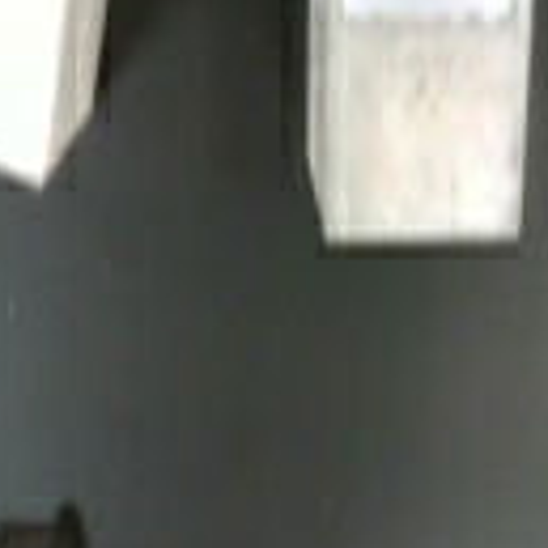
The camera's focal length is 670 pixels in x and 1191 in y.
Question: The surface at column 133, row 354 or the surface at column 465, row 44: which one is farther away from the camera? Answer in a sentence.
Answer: I'd go with the surface at column 133, row 354.

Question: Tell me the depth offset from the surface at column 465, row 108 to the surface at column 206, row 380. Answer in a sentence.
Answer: It's 0.039 m farther away.

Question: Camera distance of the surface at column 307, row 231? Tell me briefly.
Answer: 0.132 m or so.

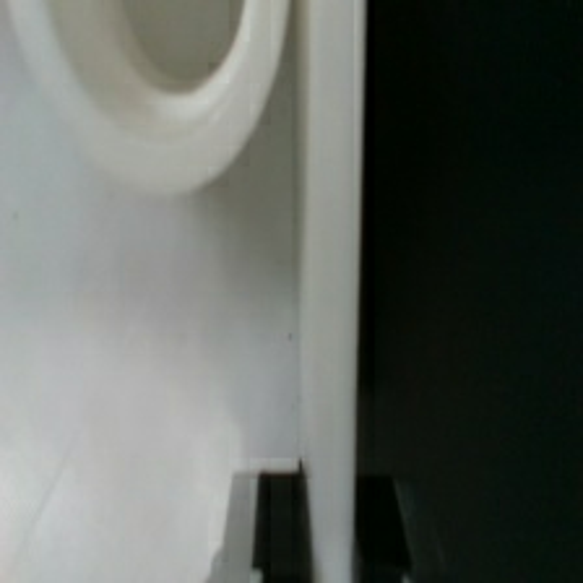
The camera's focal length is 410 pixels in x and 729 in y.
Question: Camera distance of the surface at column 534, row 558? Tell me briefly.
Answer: 0.120 m or so.

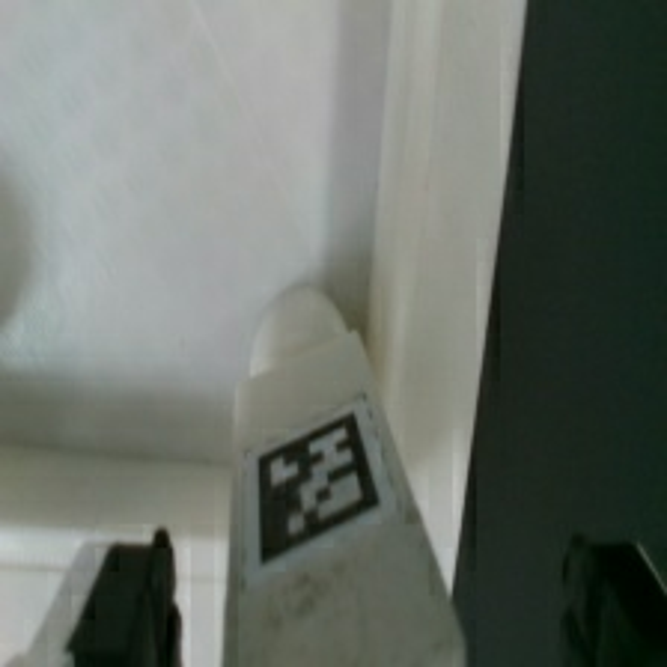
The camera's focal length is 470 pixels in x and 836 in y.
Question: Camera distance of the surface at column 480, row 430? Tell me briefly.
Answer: 0.162 m or so.

